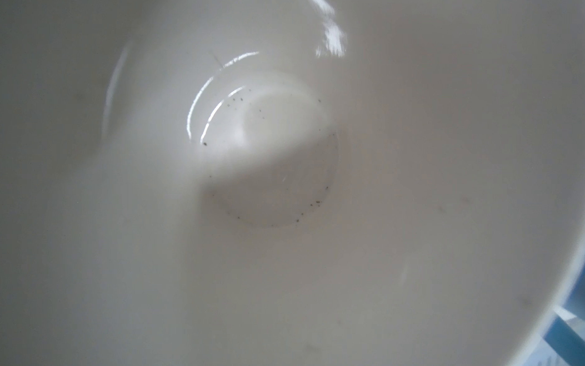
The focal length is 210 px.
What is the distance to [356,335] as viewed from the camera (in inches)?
2.81

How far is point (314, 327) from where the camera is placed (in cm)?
7.7

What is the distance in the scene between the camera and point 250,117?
0.104 meters

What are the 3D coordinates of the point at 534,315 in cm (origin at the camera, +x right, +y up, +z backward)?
(5.1, -2.6, -4.5)

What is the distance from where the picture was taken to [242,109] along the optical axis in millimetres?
102

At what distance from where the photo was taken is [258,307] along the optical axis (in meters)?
0.081

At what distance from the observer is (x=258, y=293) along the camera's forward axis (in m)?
0.088

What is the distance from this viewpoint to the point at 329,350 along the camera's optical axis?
69mm

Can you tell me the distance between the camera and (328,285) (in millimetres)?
94

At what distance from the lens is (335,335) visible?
0.226 feet
